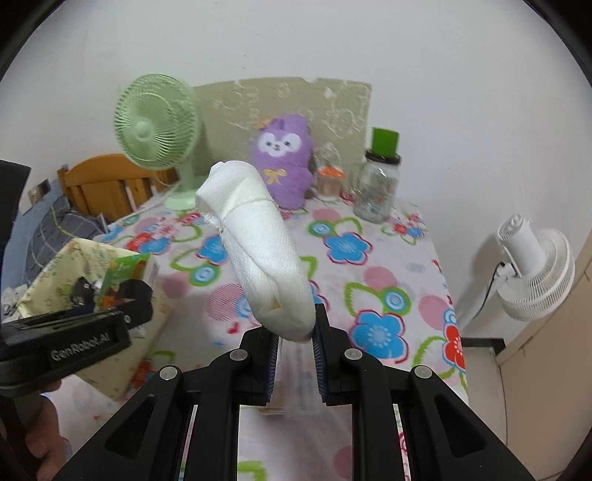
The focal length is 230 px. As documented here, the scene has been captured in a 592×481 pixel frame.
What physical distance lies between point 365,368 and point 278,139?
0.474 meters

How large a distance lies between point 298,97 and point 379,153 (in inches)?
9.65

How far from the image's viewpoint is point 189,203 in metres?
0.481

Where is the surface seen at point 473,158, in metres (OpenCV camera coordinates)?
(0.457, -0.242, 0.411)

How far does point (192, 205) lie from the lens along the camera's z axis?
19.07 inches

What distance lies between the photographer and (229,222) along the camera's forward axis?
0.085 meters

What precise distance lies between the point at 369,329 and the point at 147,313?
0.240 m

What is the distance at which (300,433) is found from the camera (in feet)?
0.543

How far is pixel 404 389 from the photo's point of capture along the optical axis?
0.060m

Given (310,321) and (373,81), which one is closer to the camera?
(310,321)

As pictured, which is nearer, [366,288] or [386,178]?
[366,288]

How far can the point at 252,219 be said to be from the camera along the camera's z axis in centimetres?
8.4

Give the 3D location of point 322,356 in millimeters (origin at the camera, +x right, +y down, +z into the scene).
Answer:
(10, 38, 78)

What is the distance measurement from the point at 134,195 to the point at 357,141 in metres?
0.781

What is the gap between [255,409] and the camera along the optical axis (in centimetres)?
18.5

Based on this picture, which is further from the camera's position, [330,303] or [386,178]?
[386,178]

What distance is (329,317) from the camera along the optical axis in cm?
27.4

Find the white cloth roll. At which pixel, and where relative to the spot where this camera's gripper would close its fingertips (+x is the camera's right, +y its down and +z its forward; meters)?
(263, 252), offset (-0.012, -0.037, -0.047)
